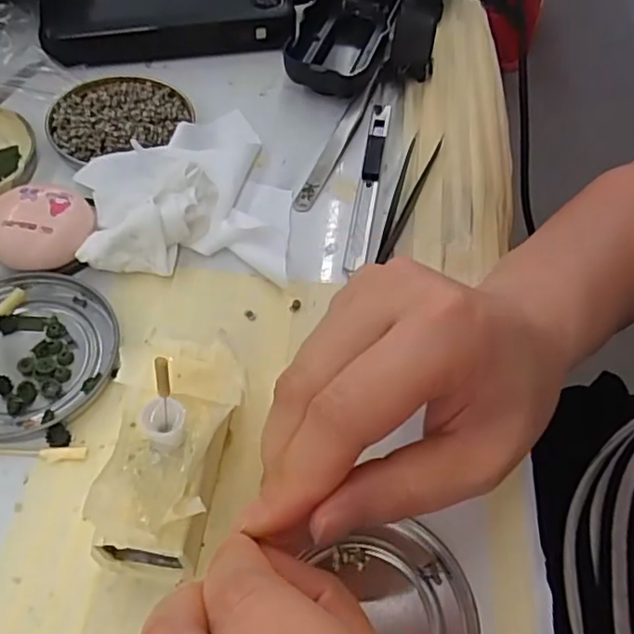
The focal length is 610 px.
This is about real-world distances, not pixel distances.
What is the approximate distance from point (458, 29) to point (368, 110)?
11.9cm

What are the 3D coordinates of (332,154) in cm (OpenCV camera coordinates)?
(0.9, -9.2, 34.7)

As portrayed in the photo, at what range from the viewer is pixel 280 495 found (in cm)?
16.7

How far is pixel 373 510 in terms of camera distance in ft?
0.560

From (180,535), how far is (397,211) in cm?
19.8

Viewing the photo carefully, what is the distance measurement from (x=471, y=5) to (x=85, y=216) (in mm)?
333

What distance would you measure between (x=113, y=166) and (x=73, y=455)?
151 mm

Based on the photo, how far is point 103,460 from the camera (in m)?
0.243

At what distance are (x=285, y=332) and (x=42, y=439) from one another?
0.364 ft

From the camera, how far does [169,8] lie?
383 mm

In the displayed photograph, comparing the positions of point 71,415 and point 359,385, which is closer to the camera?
point 359,385

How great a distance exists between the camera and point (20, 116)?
339mm

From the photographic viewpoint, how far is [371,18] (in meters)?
0.422

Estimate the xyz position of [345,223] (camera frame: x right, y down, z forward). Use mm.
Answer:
(15, -49, 323)

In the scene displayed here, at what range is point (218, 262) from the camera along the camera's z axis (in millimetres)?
302

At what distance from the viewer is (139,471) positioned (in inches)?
8.22

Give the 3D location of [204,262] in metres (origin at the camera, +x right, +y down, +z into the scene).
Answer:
(-0.055, -0.027, 0.301)

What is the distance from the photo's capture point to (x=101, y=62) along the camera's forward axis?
1.248 feet

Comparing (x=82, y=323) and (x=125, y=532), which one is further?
(x=82, y=323)

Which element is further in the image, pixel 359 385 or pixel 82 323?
pixel 82 323

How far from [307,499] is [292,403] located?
2.6 cm

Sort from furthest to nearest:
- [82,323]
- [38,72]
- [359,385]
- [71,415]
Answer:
1. [38,72]
2. [82,323]
3. [71,415]
4. [359,385]

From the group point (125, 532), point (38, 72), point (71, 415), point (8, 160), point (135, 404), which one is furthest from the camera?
point (38, 72)
